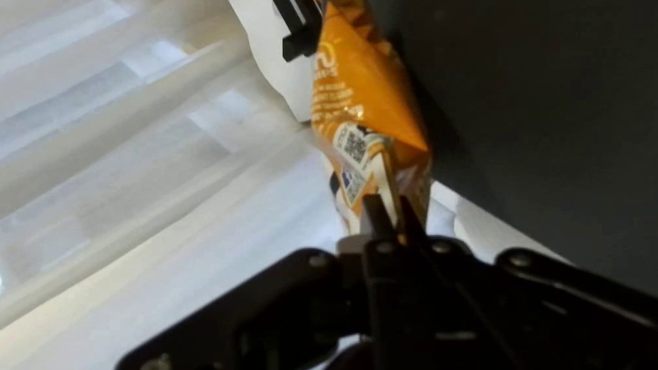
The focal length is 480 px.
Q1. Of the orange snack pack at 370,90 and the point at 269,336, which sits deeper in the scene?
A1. the orange snack pack at 370,90

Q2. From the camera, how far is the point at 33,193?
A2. 79.9 centimetres

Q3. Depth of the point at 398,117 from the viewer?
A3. 16.4 centimetres

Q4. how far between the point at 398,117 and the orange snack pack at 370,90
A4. 1.5 centimetres

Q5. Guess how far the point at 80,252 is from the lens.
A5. 73.5 centimetres

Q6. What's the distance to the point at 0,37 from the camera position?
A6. 112.0 centimetres

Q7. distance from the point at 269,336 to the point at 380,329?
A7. 2.7 centimetres

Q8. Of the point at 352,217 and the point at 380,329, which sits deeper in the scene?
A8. the point at 352,217

